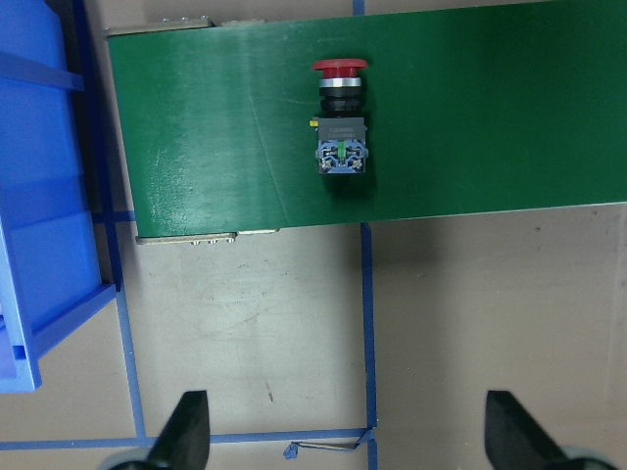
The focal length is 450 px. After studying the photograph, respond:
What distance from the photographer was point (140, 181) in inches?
13.86

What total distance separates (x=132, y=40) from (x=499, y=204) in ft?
0.98

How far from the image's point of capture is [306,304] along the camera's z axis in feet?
1.46

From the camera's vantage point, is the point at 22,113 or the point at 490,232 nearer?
the point at 22,113

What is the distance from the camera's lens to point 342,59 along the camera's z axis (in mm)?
325

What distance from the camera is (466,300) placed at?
44.2 cm

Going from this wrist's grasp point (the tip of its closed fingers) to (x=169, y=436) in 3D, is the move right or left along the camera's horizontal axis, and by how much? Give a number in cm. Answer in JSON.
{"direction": "left", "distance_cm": 5.0}

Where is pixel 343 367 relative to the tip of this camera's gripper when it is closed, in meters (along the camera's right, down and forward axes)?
(0.015, 0.074, 0.297)

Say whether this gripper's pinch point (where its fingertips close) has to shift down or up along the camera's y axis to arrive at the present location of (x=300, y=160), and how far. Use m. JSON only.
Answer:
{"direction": "up", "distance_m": 0.116}

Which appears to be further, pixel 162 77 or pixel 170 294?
pixel 170 294

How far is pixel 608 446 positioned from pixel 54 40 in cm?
65.7

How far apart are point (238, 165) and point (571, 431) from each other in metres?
0.43

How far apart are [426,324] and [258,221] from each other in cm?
20.4

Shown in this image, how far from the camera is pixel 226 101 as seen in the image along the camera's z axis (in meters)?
0.34

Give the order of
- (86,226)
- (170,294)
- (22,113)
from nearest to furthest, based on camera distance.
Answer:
(22,113)
(86,226)
(170,294)

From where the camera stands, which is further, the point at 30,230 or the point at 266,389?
the point at 266,389

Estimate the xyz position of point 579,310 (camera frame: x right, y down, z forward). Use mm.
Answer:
(257, 72, 443)

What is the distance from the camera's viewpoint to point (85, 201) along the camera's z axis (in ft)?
1.36

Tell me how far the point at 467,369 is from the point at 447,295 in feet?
0.27

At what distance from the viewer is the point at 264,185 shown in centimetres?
35.2

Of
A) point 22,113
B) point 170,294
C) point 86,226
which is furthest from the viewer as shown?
point 170,294

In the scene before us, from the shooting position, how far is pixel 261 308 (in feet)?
1.46

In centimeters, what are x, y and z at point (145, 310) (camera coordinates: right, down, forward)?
(-16.8, 7.3, 44.7)

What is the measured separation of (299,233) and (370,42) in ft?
0.59

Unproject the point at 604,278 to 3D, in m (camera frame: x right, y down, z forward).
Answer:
(0.278, 0.040, 0.436)

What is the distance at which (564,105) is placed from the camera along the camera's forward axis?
338 millimetres

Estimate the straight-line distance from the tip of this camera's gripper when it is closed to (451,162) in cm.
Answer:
23.7
